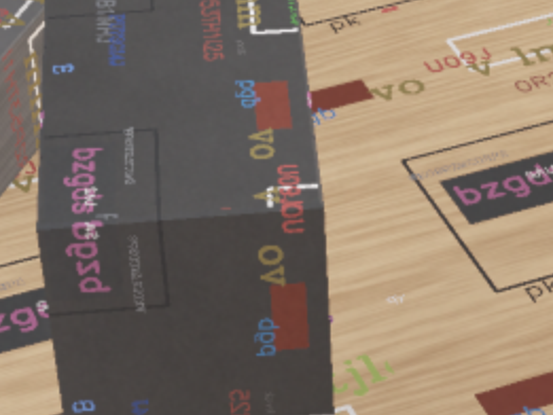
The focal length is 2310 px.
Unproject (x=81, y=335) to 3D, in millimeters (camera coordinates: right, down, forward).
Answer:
(-37, 24, 442)

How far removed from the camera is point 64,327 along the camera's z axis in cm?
44.0

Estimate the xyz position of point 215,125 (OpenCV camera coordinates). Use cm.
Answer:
(-1.2, -1.6, 44.8)

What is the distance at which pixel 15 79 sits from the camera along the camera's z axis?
87.7cm

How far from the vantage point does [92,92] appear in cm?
46.0

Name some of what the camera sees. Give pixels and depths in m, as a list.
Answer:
- box (187, 223): 0.427 m

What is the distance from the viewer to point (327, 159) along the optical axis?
89.3 cm

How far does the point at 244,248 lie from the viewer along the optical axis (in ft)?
1.415

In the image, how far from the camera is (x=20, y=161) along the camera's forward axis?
894mm

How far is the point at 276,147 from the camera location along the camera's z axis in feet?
1.448

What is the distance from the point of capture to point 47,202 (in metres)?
0.431
